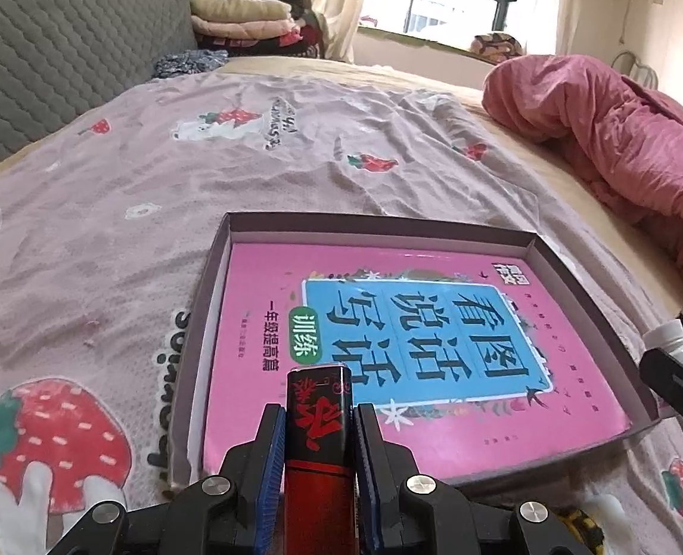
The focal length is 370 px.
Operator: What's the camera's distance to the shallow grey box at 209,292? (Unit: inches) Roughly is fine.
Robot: approx. 9 inches
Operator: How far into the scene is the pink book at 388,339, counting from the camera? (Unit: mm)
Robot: approx. 241 millimeters
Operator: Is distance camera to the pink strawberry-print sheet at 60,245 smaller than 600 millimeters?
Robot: yes
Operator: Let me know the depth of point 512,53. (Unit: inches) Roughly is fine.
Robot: approx. 94 inches
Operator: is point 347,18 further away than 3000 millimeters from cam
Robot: no
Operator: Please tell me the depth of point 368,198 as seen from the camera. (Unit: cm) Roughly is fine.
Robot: approx. 41 centimeters
